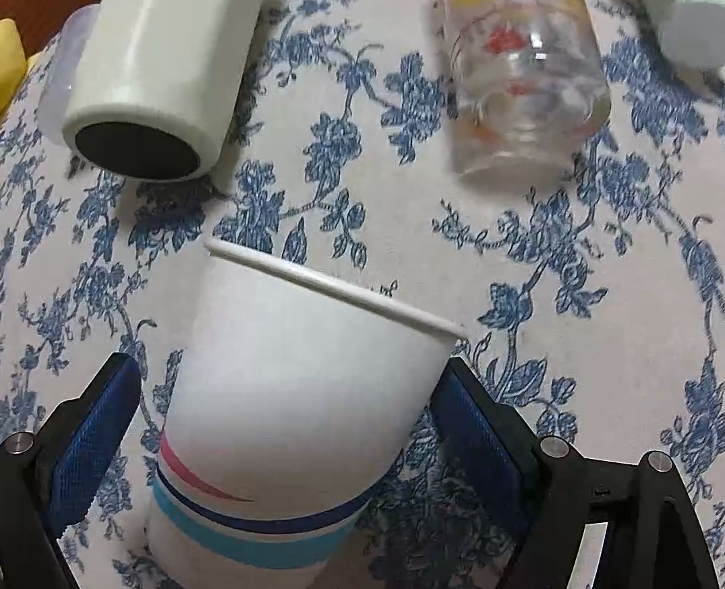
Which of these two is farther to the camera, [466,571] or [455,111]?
[455,111]

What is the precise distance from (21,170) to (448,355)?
31.4cm

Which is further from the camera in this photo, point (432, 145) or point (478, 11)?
point (432, 145)

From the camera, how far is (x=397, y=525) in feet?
0.39

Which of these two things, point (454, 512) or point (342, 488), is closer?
point (342, 488)

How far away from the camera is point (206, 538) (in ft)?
0.29

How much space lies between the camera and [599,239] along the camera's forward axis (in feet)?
0.41

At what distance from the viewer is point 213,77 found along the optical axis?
0.437 feet

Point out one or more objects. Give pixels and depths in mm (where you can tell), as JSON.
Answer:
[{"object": "cream flask", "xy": [170, 49], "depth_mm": 118}, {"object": "white paper cup", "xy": [291, 420], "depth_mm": 82}, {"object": "clear printed glass", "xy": [514, 36]}]

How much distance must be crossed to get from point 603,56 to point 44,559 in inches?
9.24

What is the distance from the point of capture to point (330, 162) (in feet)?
0.51

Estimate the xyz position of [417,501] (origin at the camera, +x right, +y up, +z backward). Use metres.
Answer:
(0.020, -0.065, -0.120)

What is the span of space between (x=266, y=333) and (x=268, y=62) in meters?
0.16

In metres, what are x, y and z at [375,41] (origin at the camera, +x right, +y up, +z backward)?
(0.010, 0.116, -0.167)

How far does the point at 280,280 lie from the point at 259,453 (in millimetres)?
37

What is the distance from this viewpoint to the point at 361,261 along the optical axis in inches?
5.65

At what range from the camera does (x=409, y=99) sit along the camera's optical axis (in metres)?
0.16

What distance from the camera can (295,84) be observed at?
172 mm
